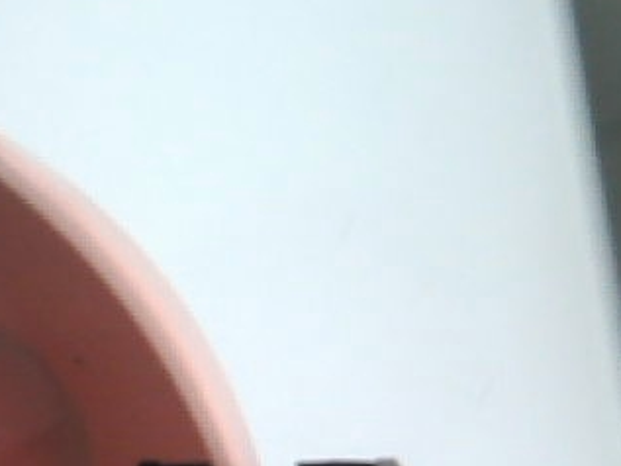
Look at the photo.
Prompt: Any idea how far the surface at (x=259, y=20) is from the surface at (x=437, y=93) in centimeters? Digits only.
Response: 10.7

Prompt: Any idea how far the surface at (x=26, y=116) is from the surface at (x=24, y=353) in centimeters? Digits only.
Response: 23.3

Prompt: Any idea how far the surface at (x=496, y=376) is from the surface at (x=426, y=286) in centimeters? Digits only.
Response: 5.7

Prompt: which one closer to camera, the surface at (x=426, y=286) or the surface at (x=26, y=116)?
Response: surface at (x=26, y=116)

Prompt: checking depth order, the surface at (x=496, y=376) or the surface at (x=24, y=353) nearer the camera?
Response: surface at (x=24, y=353)

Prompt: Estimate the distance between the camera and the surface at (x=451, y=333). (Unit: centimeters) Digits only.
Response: 46.0

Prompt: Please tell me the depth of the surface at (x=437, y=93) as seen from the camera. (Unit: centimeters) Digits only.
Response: 50.6

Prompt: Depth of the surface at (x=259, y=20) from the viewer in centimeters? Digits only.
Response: 45.2

